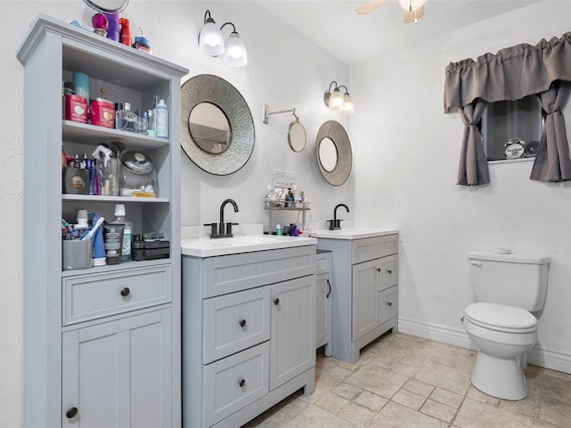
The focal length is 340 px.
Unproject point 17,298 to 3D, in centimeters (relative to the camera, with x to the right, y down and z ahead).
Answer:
(-105, 33, 133)

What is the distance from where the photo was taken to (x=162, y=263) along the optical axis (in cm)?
142

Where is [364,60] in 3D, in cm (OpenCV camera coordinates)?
(75, -146, 319)

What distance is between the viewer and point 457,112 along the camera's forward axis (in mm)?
2675

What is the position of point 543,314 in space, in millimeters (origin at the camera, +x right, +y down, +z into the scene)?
(1803, 706, 2330)

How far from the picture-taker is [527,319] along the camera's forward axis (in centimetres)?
191

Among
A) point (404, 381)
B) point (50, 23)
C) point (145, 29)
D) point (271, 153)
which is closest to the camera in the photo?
point (50, 23)

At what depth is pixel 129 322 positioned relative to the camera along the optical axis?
131cm

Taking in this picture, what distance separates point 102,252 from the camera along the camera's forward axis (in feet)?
4.21

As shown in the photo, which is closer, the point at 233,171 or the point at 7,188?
the point at 7,188

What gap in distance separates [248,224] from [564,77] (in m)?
2.24

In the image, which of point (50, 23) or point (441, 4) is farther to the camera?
point (441, 4)

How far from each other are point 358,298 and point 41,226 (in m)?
1.92

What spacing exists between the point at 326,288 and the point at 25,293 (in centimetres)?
170

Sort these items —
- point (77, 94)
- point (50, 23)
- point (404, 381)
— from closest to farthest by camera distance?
1. point (50, 23)
2. point (77, 94)
3. point (404, 381)

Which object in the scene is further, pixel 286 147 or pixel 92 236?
pixel 286 147

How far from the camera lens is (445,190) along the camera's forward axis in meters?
2.75

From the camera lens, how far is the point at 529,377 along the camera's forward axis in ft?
7.17

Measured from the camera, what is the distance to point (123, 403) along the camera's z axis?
1298 mm

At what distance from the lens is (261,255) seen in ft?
5.39

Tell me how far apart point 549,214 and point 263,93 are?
7.10ft

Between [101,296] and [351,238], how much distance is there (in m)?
1.57

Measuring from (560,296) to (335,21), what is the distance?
2535 mm
